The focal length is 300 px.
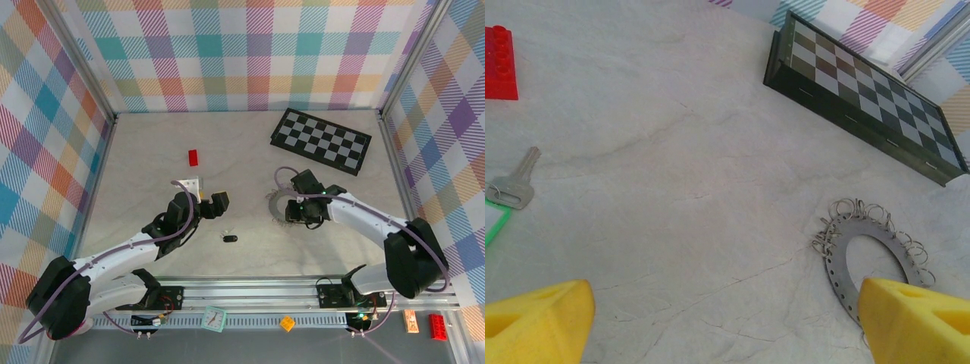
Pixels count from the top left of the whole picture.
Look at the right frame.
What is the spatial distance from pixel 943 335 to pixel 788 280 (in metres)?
0.211

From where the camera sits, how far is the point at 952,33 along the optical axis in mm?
663

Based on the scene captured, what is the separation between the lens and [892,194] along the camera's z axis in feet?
1.353

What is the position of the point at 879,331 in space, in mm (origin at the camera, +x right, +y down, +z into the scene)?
(44, 42, 82)

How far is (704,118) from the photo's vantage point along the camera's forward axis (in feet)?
1.078

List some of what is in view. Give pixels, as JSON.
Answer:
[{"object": "keyring", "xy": [864, 262]}]

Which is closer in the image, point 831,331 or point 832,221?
point 831,331

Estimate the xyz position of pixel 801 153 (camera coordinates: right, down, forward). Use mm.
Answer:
(96, -37, 370)

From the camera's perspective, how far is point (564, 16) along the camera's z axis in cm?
32.0

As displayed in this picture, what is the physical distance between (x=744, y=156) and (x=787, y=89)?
15.6cm

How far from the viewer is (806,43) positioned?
46.1 cm

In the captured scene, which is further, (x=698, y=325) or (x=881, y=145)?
(x=881, y=145)

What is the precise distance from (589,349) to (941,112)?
66.4 centimetres

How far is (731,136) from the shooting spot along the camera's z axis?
333 mm

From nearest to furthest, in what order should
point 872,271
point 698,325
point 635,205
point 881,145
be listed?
point 698,325, point 635,205, point 872,271, point 881,145

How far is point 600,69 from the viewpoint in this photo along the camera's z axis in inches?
11.87

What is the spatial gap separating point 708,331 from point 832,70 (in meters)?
0.407

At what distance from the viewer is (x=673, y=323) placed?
20.4 cm
